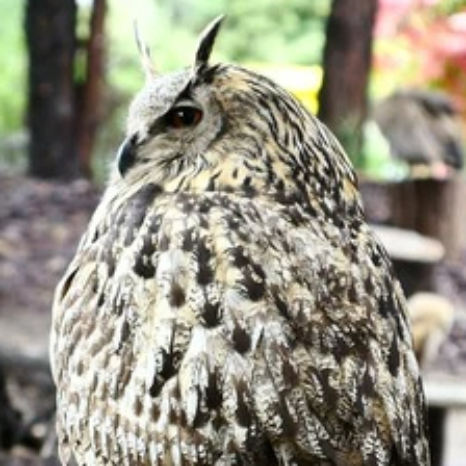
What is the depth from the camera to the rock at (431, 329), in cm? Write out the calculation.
Edges: (418, 292), (429, 364)
Actual size across the view ≈ 31.5 cm
Apparent size = sqrt((429 - 418)^2 + (364 - 292)^2) = 73 px
Focal length ≈ 1420 px
Distance = focal length * actual size / apparent size = 1420 * 31.5 / 73 = 612.7 cm
